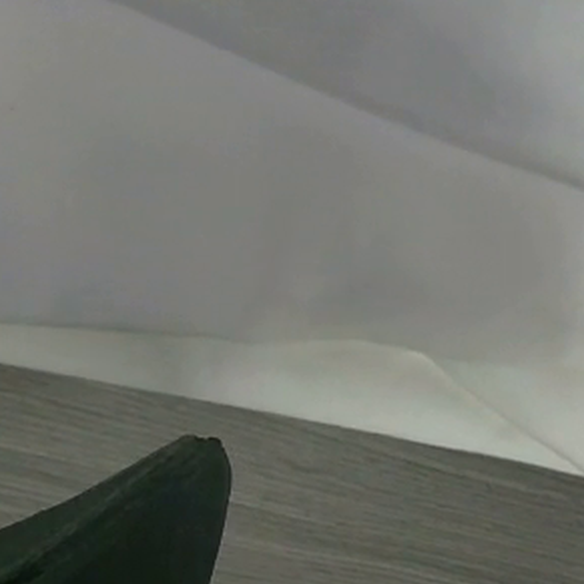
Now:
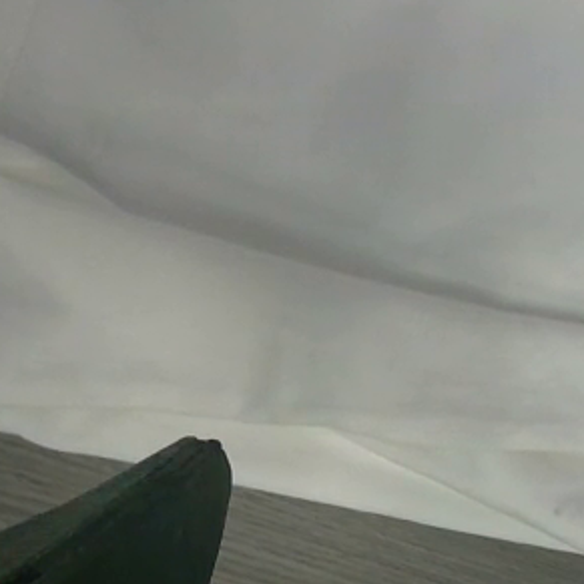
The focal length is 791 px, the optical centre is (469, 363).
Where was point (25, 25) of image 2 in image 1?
out of view
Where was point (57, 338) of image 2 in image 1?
out of view
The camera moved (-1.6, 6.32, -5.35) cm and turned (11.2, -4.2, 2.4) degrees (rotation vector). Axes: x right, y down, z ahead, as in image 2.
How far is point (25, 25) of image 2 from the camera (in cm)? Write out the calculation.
In image 1: out of view, so can't triangulate
Depth ≈ 18.3 cm
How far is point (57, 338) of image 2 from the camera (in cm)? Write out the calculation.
In image 1: out of view, so can't triangulate
Depth ≈ 20.5 cm
